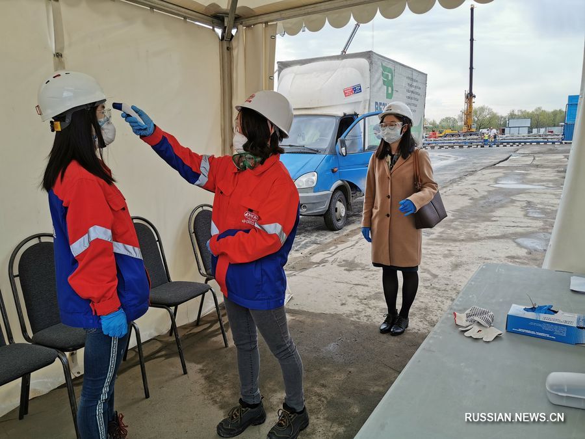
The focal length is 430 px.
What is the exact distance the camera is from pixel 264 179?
1859mm

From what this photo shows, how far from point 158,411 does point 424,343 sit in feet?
5.47

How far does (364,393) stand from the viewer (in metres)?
2.57

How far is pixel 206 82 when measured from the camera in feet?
11.7

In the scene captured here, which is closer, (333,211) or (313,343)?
(313,343)

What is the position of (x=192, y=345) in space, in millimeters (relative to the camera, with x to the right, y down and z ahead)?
(-770, 961, 3264)

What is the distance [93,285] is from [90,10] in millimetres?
1967

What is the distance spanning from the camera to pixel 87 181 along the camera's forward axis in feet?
5.06

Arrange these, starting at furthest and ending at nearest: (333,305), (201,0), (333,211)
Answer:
(333,211)
(333,305)
(201,0)

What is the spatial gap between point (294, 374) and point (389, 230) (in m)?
1.45

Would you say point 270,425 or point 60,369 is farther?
point 60,369

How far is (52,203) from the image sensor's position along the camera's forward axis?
1581mm

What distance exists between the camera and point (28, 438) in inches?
85.8

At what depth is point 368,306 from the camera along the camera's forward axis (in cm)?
399

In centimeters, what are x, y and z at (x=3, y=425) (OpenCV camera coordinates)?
(-155, 110, 229)

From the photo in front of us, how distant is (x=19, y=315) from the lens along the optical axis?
7.60 feet

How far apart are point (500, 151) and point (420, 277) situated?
24763 mm

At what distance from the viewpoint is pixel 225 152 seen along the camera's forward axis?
3.78 meters

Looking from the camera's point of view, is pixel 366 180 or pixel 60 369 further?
pixel 366 180

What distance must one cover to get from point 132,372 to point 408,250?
6.81 feet

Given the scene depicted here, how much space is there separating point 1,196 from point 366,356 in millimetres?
2477

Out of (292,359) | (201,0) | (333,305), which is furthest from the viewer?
(333,305)

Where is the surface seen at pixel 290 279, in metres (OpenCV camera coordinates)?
(-0.03, 0.69, 4.83)
